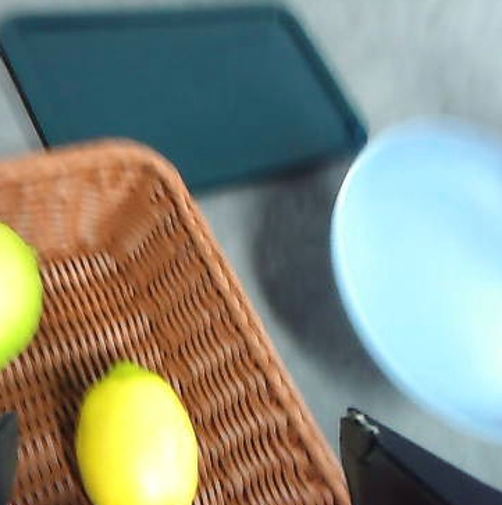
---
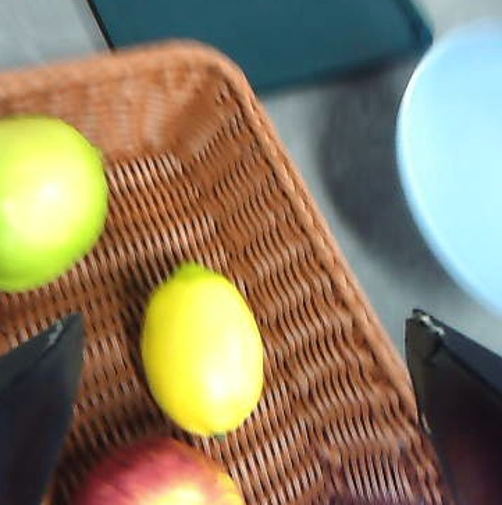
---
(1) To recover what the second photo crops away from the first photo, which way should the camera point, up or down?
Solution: up
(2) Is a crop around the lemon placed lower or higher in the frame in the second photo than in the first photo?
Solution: higher
